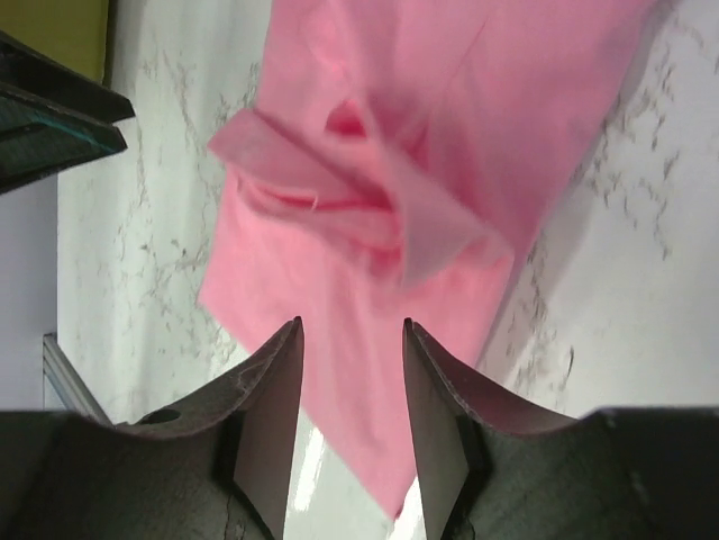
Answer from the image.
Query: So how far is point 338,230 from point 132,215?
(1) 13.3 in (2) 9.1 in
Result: (1)
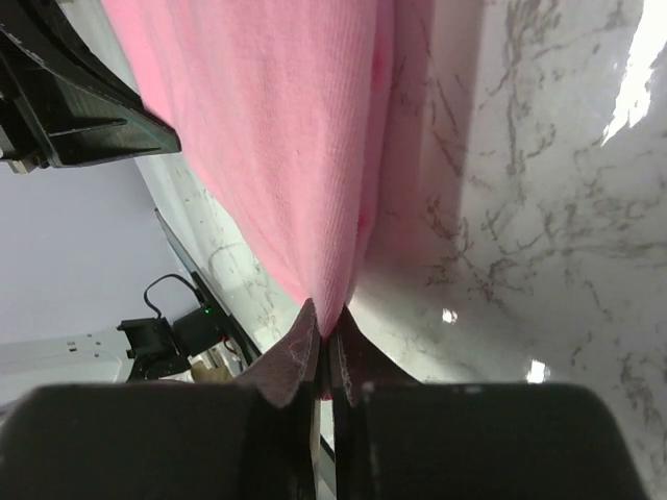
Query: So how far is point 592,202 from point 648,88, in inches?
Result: 0.7 in.
